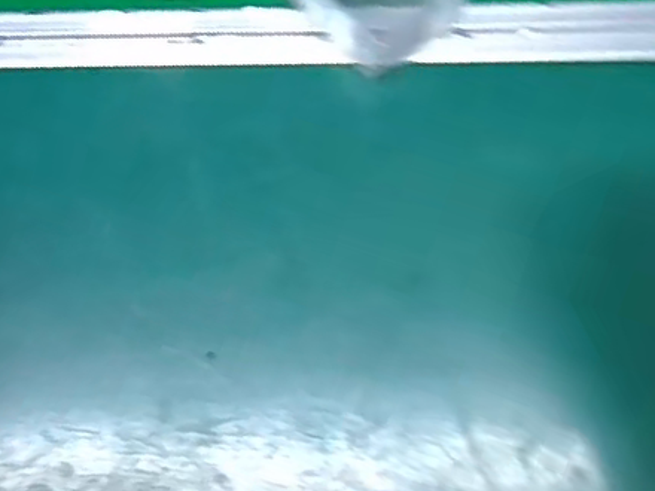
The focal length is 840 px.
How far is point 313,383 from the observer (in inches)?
18.46

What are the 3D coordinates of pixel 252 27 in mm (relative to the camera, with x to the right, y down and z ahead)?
(-52, -143, 551)

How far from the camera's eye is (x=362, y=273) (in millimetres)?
491

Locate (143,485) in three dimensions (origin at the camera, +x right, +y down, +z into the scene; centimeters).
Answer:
(-9.9, 12.8, 43.3)

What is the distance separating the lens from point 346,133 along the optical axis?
51.7cm

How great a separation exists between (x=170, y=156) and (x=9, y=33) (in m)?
0.140

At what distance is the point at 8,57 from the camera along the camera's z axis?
0.524 m

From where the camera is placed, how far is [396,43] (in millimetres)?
534

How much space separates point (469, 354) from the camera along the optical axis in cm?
48.0

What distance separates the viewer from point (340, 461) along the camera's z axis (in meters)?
0.455

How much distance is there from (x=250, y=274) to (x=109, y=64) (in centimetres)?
17.0

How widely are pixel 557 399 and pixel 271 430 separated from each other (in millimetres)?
156

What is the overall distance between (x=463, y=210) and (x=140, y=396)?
215mm

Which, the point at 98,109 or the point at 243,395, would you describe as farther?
the point at 98,109

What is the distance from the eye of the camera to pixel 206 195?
49.5 centimetres

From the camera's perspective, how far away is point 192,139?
0.509 m

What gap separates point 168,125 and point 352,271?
0.472ft

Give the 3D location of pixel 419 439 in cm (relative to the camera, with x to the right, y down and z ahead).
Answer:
(4.6, 10.5, 46.5)

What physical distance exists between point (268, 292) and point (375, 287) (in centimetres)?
6.2
